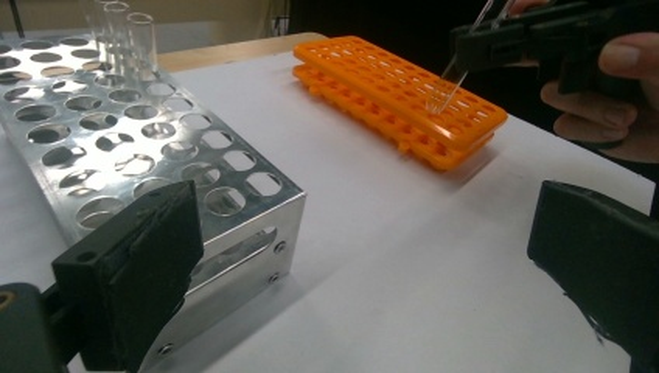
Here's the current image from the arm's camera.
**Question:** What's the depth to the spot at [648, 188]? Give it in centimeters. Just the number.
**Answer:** 40.4

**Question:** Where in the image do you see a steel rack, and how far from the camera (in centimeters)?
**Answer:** [117, 148], 17.7 cm

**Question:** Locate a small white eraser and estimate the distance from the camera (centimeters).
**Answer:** Not in frame

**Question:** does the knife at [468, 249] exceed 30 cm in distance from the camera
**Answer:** Not in the image

